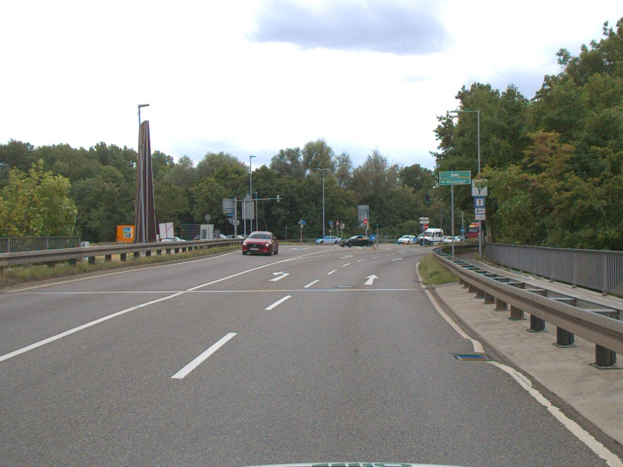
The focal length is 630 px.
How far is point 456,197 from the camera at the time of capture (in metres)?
39.9

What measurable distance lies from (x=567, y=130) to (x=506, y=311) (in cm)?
2361

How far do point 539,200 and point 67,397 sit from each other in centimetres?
2965

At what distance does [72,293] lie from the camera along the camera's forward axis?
575 inches

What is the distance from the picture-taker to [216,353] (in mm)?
7693

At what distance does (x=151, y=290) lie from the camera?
52.0ft

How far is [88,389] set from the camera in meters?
6.02

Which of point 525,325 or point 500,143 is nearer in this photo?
point 525,325

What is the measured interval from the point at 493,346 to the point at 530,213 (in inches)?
1100

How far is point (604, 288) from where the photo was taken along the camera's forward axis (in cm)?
1416

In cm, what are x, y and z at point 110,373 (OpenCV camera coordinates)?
(-209, 139, 662)

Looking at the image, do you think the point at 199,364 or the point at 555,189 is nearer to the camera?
the point at 199,364

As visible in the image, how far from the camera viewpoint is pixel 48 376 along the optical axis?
6.49 meters

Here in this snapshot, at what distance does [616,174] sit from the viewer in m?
26.0

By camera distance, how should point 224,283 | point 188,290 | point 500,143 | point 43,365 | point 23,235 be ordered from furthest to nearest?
point 500,143 > point 23,235 > point 224,283 > point 188,290 > point 43,365

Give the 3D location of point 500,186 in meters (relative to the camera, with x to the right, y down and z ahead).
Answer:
(9.39, -2.19, 30.96)

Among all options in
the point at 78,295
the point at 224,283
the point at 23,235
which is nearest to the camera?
the point at 78,295

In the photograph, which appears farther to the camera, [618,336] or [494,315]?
[494,315]

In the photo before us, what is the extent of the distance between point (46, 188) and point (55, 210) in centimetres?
91

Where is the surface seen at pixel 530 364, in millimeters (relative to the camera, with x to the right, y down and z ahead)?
(2538, 1447, 7238)

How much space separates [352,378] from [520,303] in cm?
378

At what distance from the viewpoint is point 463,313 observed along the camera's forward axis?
1203 cm

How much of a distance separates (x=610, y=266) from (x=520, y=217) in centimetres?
1772
